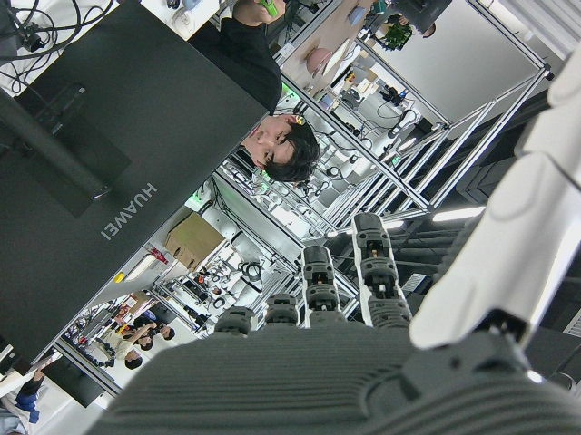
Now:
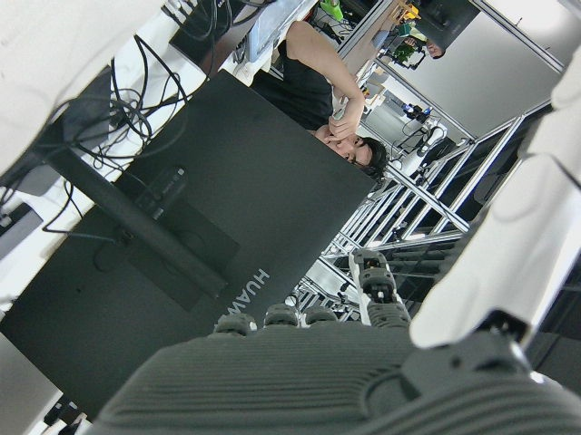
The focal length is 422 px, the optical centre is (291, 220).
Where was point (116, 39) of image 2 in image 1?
out of view
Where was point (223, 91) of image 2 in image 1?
[131, 17]
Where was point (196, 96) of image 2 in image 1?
[105, 20]
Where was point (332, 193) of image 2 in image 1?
[224, 118]
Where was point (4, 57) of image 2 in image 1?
out of view
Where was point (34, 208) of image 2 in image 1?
out of view
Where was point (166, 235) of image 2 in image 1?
[52, 139]
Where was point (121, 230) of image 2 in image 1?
[21, 141]
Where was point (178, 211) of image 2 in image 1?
[76, 126]
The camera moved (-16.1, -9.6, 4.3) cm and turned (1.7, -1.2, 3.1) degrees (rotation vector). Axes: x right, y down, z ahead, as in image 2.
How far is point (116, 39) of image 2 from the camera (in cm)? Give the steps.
In image 1: out of view, so can't triangulate
Depth by eye ≈ 45.6 cm
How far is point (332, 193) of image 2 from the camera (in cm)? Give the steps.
In image 1: (224, 118)
Lens distortion: small
Corrected for the turn = (224, 118) rotated by (-1.7, 1.2, -3.1) degrees = (228, 135)
Parallax in x = 228 − 332 = -104 px
Pixels from centre = 228 − 291 = -63 px
Depth = (focal length × move right − pixels from centre × move ahead) / parallax = (422 × (-16.1) − (-63) × 4.3) / (-104) = (-6794.2 − (-270.9)) / (-104) = -6523.3 / (-104) = 62.7 cm
